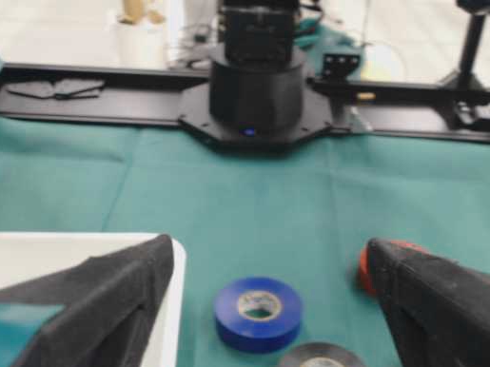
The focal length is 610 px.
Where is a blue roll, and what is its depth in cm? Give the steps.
Location: (257, 309)
Opposite edges: (215, 315), (301, 315)
Size in the image = 301 - 215 = 86 px
Actual size ≈ 7.1 cm
Depth = focal length · actual size / size in the image = 610 · 7.1 / 86 = 50.4 cm
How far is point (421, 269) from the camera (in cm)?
13.1
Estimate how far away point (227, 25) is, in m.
0.738
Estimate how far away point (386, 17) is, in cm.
357.2
